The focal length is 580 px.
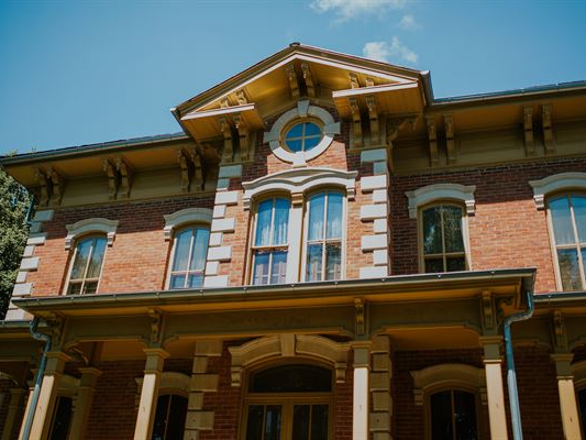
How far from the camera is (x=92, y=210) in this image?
44.6ft

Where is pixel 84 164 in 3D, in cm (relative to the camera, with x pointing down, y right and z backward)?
(-128, -482, -1361)

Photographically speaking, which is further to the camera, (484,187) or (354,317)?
(484,187)

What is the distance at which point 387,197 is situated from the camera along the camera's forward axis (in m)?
10.5

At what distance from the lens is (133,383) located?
11.3 meters

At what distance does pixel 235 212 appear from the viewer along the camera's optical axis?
36.8 ft

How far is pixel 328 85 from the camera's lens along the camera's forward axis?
1197 cm

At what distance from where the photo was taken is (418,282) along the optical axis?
777 centimetres

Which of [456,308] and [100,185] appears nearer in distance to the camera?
[456,308]

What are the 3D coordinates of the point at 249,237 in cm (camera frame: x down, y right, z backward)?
(32, -82, -1091)

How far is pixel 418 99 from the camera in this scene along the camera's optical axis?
10940 millimetres

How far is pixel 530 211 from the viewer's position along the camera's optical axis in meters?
10.6

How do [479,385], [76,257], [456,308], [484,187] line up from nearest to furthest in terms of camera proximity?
1. [456,308]
2. [479,385]
3. [484,187]
4. [76,257]

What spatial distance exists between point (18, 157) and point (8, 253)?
893cm

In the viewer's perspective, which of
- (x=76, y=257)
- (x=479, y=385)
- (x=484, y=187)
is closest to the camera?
(x=479, y=385)

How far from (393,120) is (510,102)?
86.7 inches

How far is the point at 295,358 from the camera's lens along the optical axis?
9.83m

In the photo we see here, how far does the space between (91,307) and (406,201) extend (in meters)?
6.05

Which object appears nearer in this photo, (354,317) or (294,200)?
(354,317)

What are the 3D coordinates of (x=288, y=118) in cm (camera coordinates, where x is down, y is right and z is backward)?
(-207, -9, -1194)

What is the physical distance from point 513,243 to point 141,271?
295 inches

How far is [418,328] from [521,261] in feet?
10.8

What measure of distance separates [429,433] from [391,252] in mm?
3185
